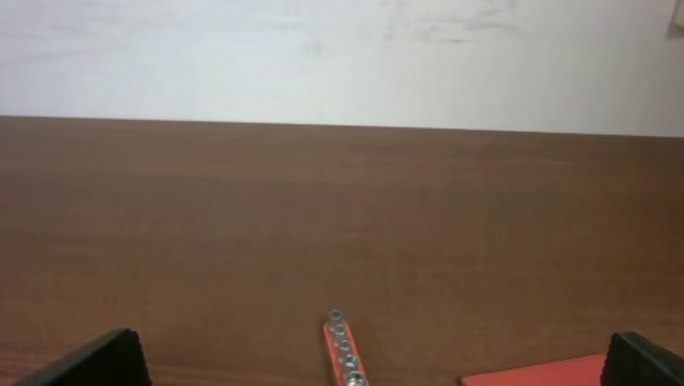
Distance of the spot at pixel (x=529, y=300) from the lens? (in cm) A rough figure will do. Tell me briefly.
Around 35 cm.
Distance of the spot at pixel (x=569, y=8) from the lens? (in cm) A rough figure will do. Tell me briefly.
Around 53 cm.
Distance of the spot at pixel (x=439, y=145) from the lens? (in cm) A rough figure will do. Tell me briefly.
Around 58 cm.
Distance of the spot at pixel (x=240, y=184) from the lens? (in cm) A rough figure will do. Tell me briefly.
Around 50 cm.
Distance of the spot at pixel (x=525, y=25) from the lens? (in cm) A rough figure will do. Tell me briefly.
Around 55 cm.
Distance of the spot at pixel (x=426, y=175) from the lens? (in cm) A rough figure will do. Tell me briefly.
Around 52 cm.
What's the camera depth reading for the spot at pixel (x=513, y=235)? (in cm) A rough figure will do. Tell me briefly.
Maybe 42 cm.
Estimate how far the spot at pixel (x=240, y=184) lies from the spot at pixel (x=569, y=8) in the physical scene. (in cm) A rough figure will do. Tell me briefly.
Looks like 42 cm.
